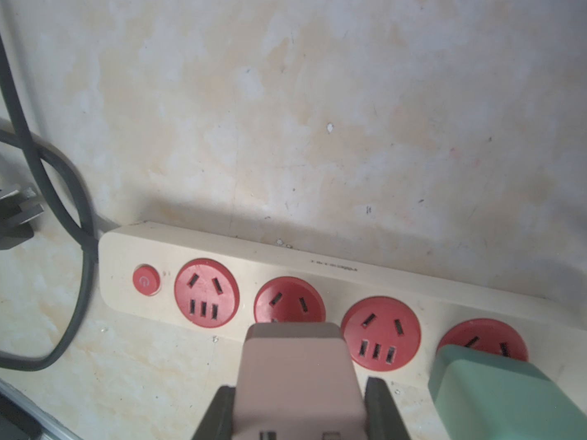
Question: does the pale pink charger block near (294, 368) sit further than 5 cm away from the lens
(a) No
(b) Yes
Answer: b

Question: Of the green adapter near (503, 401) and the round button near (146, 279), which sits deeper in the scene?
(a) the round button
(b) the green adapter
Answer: a

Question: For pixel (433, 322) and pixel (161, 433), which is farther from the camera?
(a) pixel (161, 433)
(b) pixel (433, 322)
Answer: a

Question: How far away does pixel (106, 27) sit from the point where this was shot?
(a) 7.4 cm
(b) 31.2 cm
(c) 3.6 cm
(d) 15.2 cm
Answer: d

